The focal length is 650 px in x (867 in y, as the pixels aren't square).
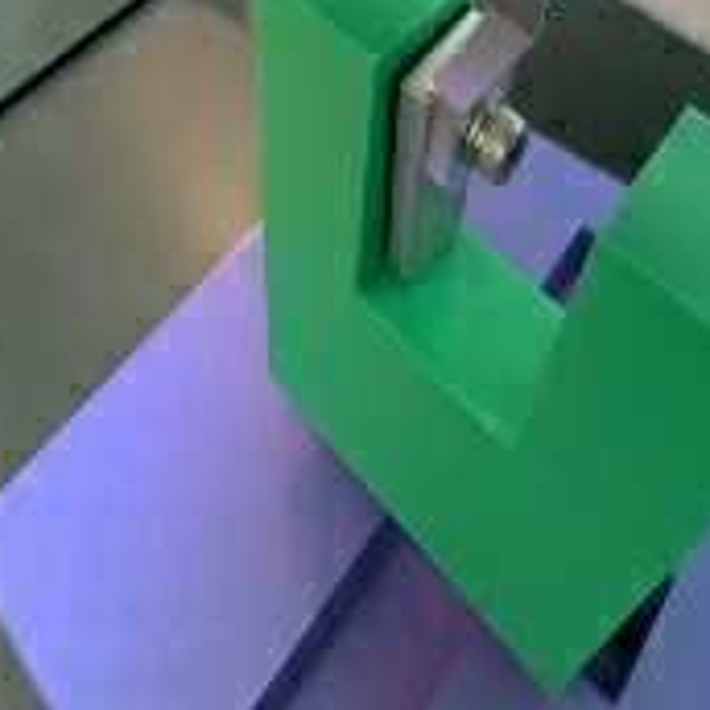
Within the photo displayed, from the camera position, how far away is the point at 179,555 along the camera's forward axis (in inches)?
7.42

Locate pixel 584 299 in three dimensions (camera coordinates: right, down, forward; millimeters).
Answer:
(35, -6, 100)

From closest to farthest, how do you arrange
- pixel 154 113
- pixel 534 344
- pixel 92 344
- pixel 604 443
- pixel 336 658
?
pixel 604 443
pixel 534 344
pixel 336 658
pixel 92 344
pixel 154 113

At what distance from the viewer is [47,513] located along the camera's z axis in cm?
19.6

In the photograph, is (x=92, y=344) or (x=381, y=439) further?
(x=92, y=344)

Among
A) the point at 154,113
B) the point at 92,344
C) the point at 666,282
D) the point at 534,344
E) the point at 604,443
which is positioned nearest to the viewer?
the point at 666,282

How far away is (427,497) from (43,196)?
279 mm

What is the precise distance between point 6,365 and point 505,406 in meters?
0.25

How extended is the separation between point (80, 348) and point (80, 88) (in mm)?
159

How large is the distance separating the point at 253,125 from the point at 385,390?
0.24 meters

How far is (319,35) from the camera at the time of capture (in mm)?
112

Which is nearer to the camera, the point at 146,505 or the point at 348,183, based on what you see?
the point at 348,183

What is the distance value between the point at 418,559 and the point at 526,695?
1.90 inches

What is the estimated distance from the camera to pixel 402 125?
11.6 cm

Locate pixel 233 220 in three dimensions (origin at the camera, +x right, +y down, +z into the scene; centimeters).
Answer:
(-6.3, -5.2, 32.7)

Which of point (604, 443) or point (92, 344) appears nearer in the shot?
point (604, 443)

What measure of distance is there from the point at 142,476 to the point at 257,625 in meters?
0.05

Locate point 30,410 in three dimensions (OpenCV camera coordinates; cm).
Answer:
(-14.4, 1.9, 28.0)

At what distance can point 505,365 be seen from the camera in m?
0.14

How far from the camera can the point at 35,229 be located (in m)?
0.33

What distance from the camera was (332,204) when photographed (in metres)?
0.13

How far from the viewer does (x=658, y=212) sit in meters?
0.10

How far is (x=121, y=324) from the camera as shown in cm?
30.0
